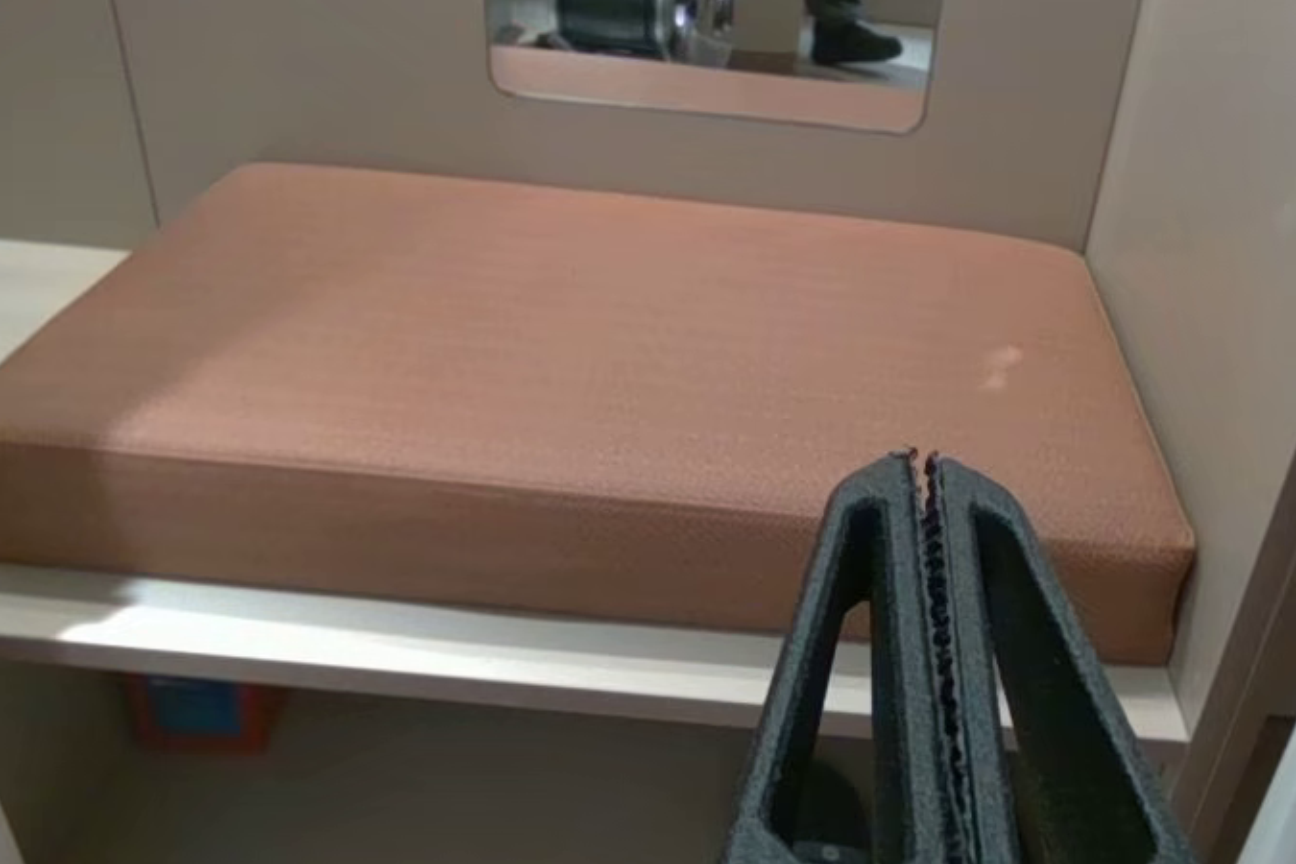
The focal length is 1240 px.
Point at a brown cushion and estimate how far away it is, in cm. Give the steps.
Position in the image: (563, 383)
Edge pixels: (16, 351), (1162, 456)
Span in pixels = √((1162 − 16)² + (456 − 351)²) = 1151 px
True span ≈ 66.4 cm
Depth = focal length × true span / span in pixels = 1240 × 66.4 / 1151 = 71.5 cm
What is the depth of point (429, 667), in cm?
65.1
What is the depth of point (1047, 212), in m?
1.004
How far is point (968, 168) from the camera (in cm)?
98.6
